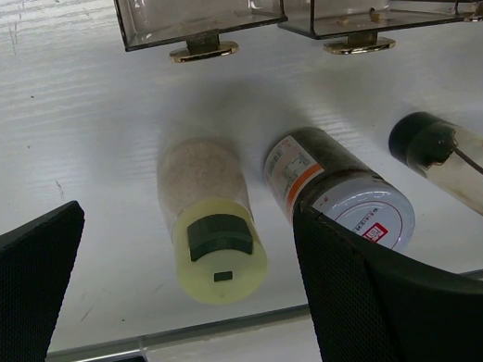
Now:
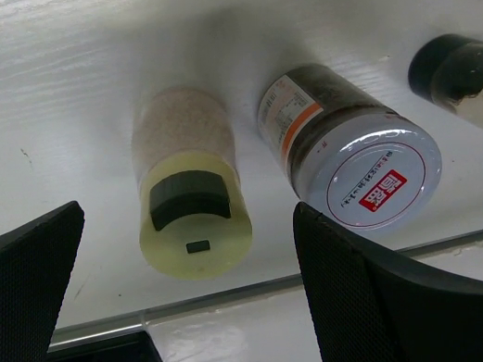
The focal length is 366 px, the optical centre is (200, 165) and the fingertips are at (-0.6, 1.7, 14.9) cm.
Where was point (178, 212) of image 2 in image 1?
[210, 247]
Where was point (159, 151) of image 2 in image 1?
[182, 192]
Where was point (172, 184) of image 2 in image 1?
[207, 224]
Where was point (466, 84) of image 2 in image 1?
[434, 154]
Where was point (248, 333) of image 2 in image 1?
out of view
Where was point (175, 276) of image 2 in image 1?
[202, 300]
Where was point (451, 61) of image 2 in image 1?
[423, 135]
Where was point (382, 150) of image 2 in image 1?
[370, 207]
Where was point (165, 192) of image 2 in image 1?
[201, 230]
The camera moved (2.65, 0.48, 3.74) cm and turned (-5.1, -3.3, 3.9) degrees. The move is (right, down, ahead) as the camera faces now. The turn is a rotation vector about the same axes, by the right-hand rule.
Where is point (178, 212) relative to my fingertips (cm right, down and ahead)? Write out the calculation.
Same point in image 1: (210, 247)
Lens distortion: small
Without the rotation = (210, 247) rotated by (5.1, 3.3, -3.9) degrees = (235, 212)
Shift in x = 235 − 178 = 57 px
Pixels from centre = 235 − 200 = 35 px
Depth = (focal length × move right − pixels from centre × move ahead) ÷ shift = (366 × 2.65 − 35 × 3.74) ÷ 57 = (969.9 − 130.9) ÷ 57 = 839 ÷ 57 = 14.7 cm
Right of the camera = (x − centre x) × depth ÷ focal length = (178 − 200) × 14.7 ÷ 366 = -0.9 cm
Down from the camera = (y − centre y) × depth ÷ focal length = (212 − 165) × 14.7 ÷ 366 = 1.9 cm
From the fingertips = (right, down, depth) − fingertips = (-0.9, 1.9, 14.7) − (-0.6, 1.7, 14.9) = (-0.3, 0.2, -0.2) cm
Between the fingers? yes
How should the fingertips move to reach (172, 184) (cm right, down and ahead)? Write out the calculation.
Same point in image 1: (207, 224)
Lens distortion: small
Without the rotation = (207, 224) rotated by (5.1, 3.3, -3.9) degrees = (231, 190)
Shift in x = 231 − 172 = 59 px
Pixels from centre = 231 − 200 = 31 px
Depth = (focal length × move right − pixels from centre × move ahead) ÷ shift = (366 × 2.65 − 31 × 3.74) ÷ 59 = (969.9 − 115.94) ÷ 59 = 853.96 ÷ 59 = 14.5 cm
Right of the camera = (x − centre x) × depth ÷ focal length = (172 − 200) × 14.5 ÷ 366 = -1.1 cm
Down from the camera = (y − centre y) × depth ÷ focal length = (184 − 165) × 14.5 ÷ 366 = 0.8 cm
From the fingertips = (right, down, depth) − fingertips = (-1.1, 0.8, 14.5) − (-0.6, 1.7, 14.9) = (-0.5, -0.9, -0.4) cm
Between the fingers? yes
